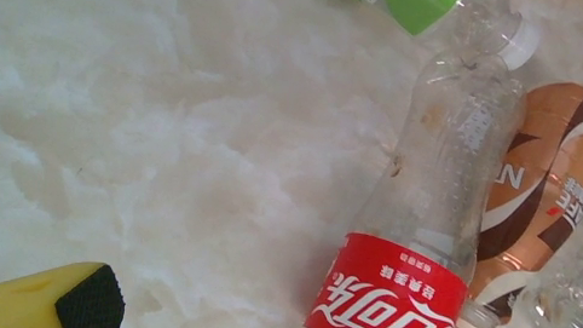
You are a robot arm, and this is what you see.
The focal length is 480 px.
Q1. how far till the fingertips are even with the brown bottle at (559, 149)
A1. About 153 mm, forward only.

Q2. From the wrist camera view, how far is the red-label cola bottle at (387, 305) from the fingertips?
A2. My estimate: 106 mm.

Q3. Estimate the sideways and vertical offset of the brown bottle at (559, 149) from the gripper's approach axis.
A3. It's 111 mm to the right and 56 mm down in the gripper's frame.

